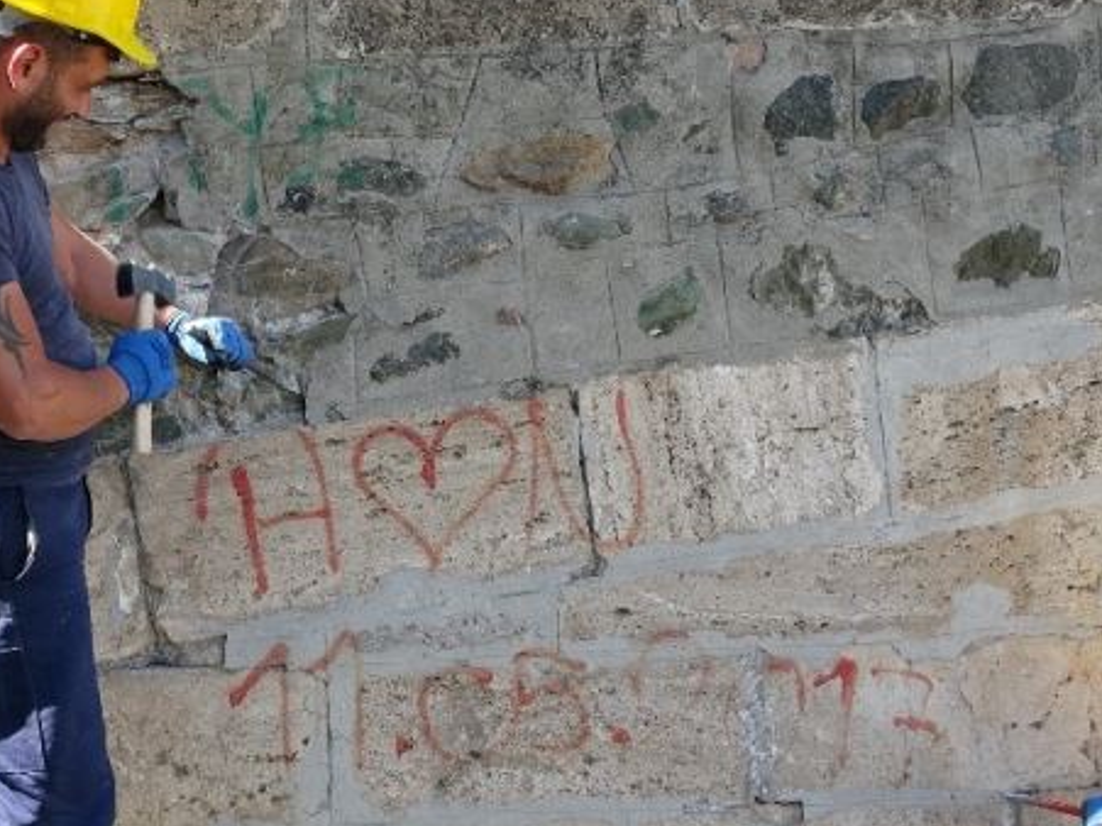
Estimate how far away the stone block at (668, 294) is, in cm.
364.1
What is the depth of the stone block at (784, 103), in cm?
361.9
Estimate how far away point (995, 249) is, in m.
3.69
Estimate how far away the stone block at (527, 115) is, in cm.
357.2
